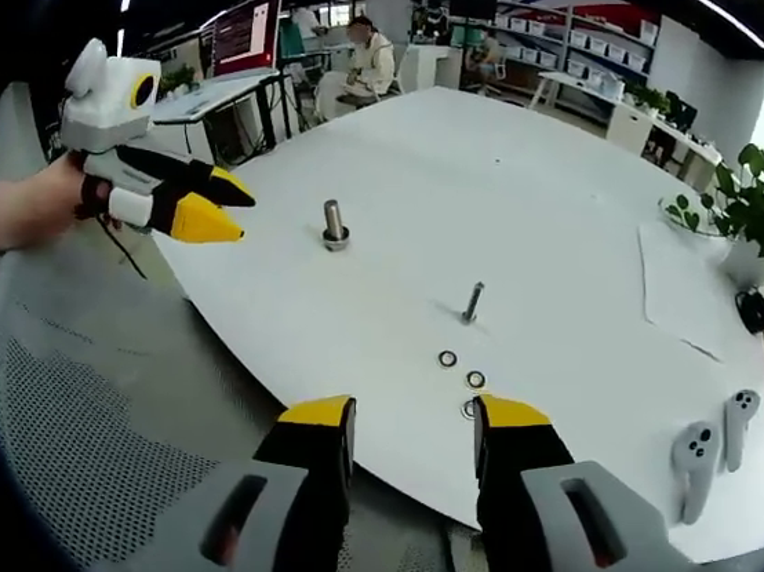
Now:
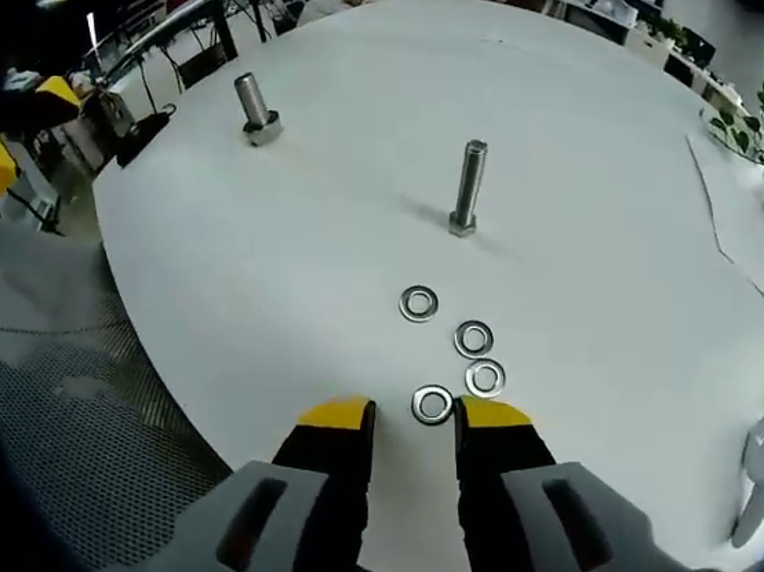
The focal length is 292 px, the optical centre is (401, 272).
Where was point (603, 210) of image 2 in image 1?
[553, 305]
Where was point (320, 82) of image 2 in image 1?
[368, 199]
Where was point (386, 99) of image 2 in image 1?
[419, 226]
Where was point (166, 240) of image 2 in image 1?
[268, 310]
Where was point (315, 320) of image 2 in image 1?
[392, 368]
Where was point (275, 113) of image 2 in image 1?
[346, 229]
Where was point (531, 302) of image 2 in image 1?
[504, 359]
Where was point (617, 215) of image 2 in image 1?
[562, 307]
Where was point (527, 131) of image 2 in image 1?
[510, 253]
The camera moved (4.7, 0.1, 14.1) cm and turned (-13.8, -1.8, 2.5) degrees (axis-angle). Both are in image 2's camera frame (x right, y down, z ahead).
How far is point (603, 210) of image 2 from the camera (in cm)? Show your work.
In image 1: (553, 305)
Lens distortion: too large to triangulate
Depth ≈ 17.2 cm
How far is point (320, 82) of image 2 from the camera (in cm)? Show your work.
In image 1: (368, 199)
Lens distortion: too large to triangulate
Depth ≈ 27.8 cm
